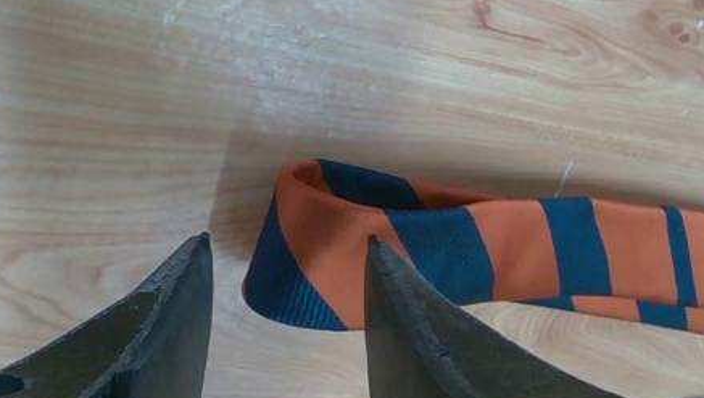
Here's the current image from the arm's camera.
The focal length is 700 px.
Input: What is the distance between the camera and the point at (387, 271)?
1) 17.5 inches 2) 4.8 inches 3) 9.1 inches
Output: 2
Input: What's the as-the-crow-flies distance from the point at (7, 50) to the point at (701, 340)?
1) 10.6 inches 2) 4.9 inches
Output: 1
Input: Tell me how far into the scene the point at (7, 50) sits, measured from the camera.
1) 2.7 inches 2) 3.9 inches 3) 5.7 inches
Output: 3
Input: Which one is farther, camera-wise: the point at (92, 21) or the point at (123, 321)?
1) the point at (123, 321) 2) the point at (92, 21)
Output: 2
